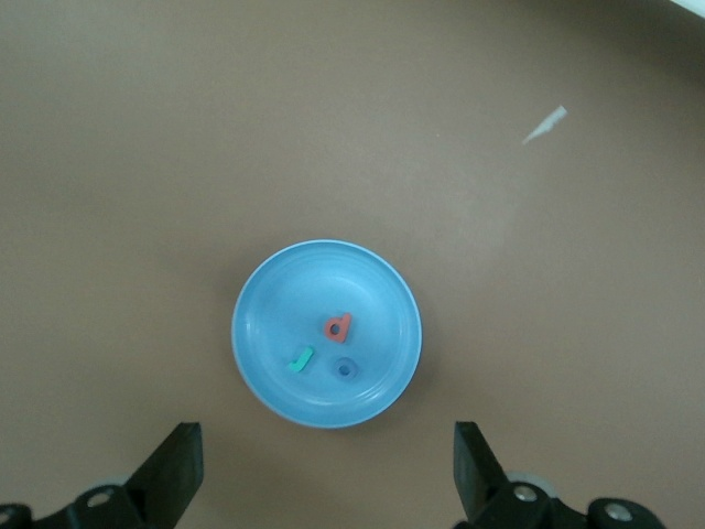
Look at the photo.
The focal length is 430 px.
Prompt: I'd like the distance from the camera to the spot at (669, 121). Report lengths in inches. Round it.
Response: Roughly 17 inches.

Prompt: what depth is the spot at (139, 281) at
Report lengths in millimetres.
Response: Its depth is about 481 millimetres.

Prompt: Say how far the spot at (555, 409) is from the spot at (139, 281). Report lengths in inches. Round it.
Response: Roughly 19 inches.

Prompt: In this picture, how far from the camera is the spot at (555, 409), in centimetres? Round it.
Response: Roughly 45 centimetres from the viewpoint.

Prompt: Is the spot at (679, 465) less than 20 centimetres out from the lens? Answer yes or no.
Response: no

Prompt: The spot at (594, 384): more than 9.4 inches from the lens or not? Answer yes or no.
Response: yes

